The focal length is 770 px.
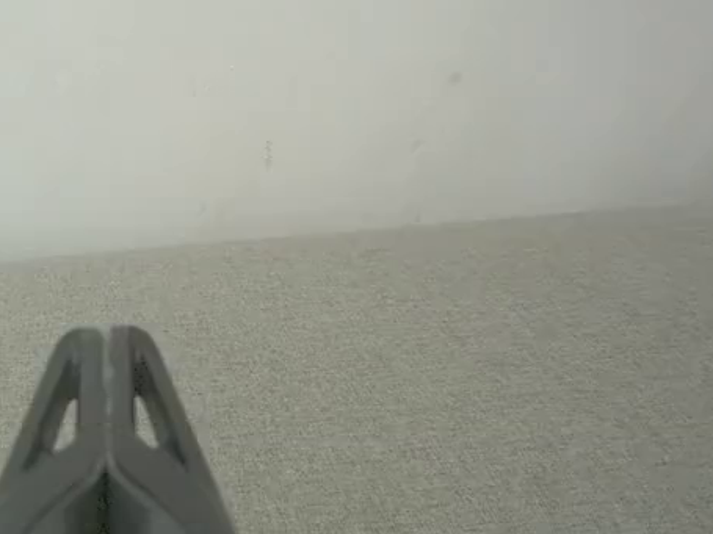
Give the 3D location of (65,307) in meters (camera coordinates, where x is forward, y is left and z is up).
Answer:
(0.354, 0.138, -0.021)

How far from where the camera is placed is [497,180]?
629mm

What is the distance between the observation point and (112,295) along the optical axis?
0.369 m

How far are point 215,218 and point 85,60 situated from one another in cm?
15.5

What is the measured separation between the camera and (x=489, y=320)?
38.5cm

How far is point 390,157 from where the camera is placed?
0.585 metres

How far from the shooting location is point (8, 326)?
0.337 metres

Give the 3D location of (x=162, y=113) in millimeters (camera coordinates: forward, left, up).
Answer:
(503, 128, 102)

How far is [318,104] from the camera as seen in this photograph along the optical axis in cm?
54.1

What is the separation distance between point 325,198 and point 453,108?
0.108 meters

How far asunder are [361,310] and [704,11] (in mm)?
377

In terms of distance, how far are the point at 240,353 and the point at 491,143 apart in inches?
12.98

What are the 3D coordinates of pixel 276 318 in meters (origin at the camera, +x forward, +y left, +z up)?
(0.364, 0.037, -0.025)

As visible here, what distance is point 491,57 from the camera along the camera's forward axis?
566 mm

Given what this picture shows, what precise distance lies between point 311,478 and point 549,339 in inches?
5.65

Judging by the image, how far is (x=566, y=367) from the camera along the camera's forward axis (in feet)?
1.176

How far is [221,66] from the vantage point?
1.637 ft
